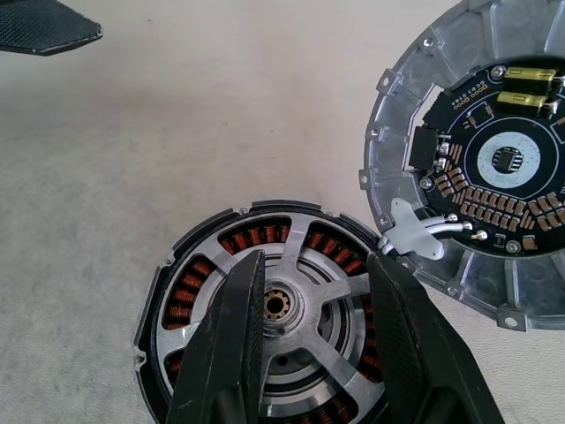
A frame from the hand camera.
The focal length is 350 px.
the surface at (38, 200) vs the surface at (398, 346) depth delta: 10.1 cm
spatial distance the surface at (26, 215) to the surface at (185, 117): 10.2 cm
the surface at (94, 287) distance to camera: 14.5 cm
